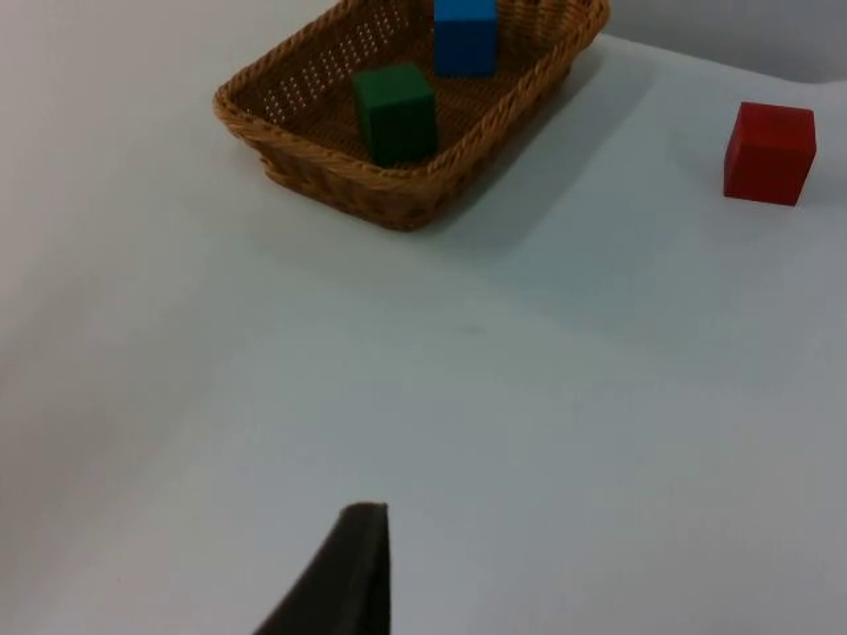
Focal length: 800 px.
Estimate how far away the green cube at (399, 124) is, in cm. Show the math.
True size ≈ 6.8 cm
Edge pixels: (389, 66), (406, 161)
Apparent size = sqrt((406 - 389)^2 + (161 - 66)^2) = 97 px
Distance from the camera = focal length * true size / apparent size = 800 * 6.8 / 97 = 56.1 cm
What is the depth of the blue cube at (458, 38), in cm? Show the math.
True size ≈ 4.9 cm
Edge pixels: (436, 38), (496, 38)
Apparent size = 496 - 436 = 60 px
Distance from the camera = focal length * true size / apparent size = 800 * 4.9 / 60 = 65.3 cm
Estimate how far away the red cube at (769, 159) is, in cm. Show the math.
True size ≈ 6.6 cm
Edge pixels: (764, 202), (777, 106)
Apparent size = sqrt((777 - 764)^2 + (202 - 106)^2) = 97 px
Distance from the camera = focal length * true size / apparent size = 800 * 6.6 / 97 = 54.4 cm
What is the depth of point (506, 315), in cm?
51.9
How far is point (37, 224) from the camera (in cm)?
58.9
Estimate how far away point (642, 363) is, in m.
0.49
